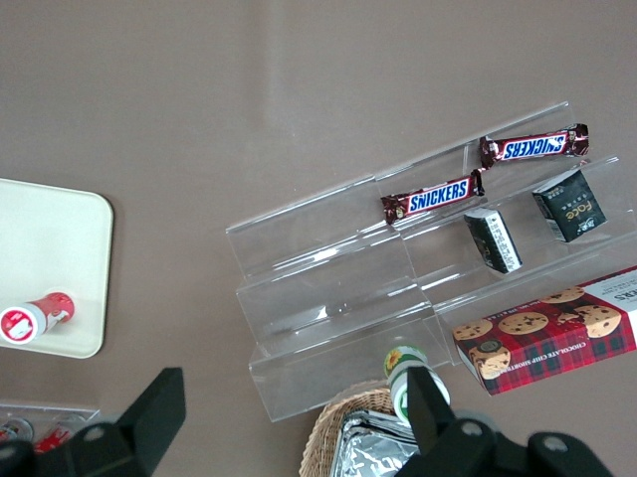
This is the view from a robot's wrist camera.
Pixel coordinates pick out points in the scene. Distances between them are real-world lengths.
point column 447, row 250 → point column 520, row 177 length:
141 millimetres.
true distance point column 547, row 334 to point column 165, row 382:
369 millimetres.
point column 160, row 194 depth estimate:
574 millimetres.
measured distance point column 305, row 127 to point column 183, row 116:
172 millimetres.
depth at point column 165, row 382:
126 millimetres.
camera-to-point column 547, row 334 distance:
380 millimetres.
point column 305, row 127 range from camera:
561 millimetres.
